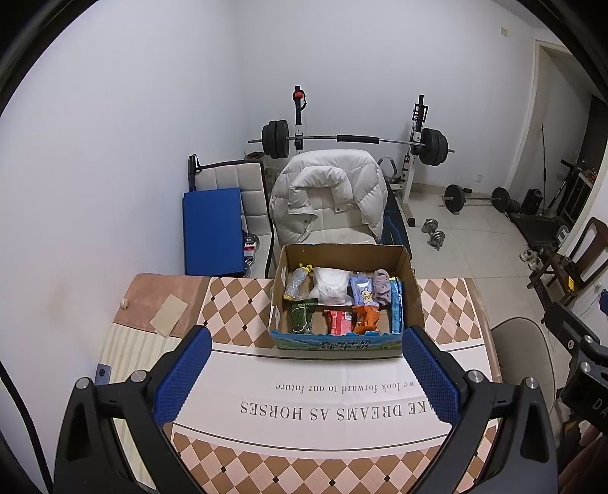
For this image, determine the depth of the point at column 196, row 366. (Unit: cm) A rough figure will do. Say it as you would aloud.
=> Nine centimetres.
What is the distance between the camera and the point at column 411, row 387? (Unit: cm) A rough figure will do. Say it as you would aloud.
=> Forty-five centimetres.
Looking at this photo, would you say the point at column 215, row 183 is nearer to the camera than the point at column 296, row 119? Reply YES or NO.
=> YES.
